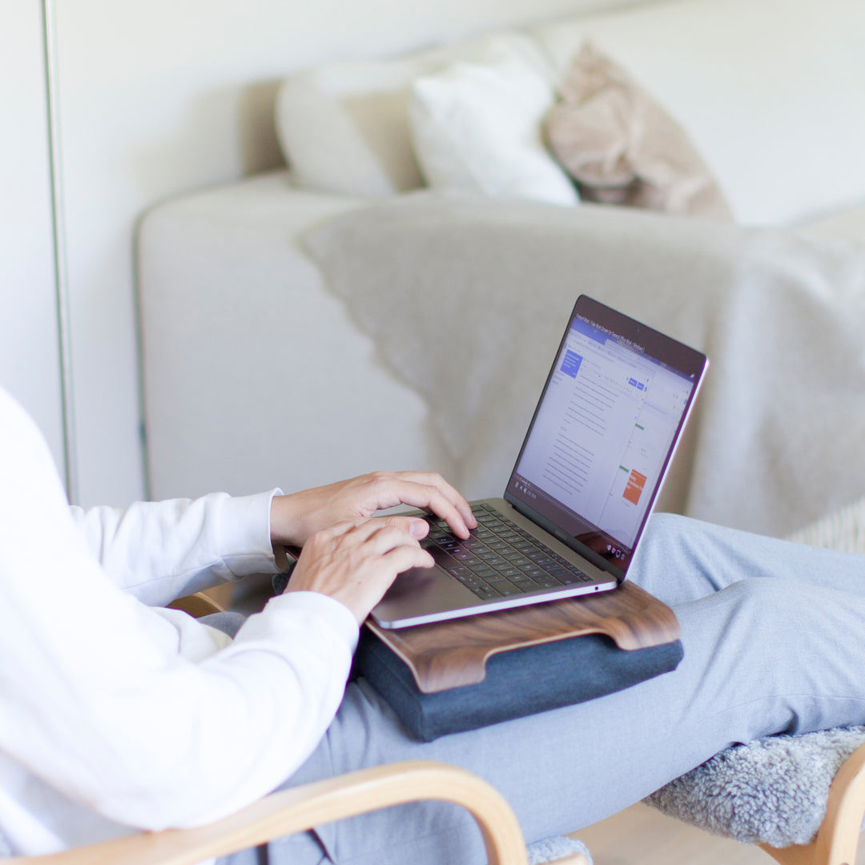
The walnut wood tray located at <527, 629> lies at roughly 1216 millimeters from the camera.
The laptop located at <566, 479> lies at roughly 1374 millimeters from the camera.
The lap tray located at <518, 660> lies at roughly 1206 millimeters from the camera.
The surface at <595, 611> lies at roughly 1248 millimeters from the camera.
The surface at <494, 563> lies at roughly 1319 millimeters from the camera.
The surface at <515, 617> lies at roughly 1236 millimeters from the camera.
